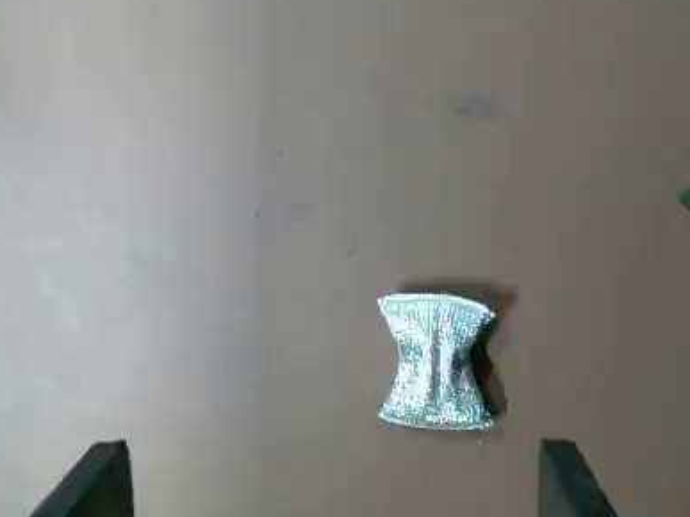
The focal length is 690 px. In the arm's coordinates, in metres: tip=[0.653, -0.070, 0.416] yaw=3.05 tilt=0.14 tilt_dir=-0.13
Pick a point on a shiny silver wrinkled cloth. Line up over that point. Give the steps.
Shiny silver wrinkled cloth: at (434, 394)
Where the gripper would land: (441, 217)
Error right in the picture: about -0.006 m
Error up in the picture: about -0.145 m
Picture right, in the arm's axes = (cos(yaw), sin(yaw)) = (cos(3.05), sin(3.05)) = (-0.996, 0.091)
Picture up, in the arm's axes = (-sin(yaw), cos(yaw)) = (-0.091, -0.996)
Move = error right * picture right + error up * picture up = -0.006 * (-0.996, 0.091) + (-0.145) * (-0.091, -0.996) = (0.019, 0.144) m
New position = tip + move = (0.653, -0.070) + (0.019, 0.144) = (0.672, 0.074) m
Distance to move = sqrt(0.019^2 + 0.144^2) = 0.145 m
Lined up before moving (within 0.02 m)? 0.145 >= 0.02, so no
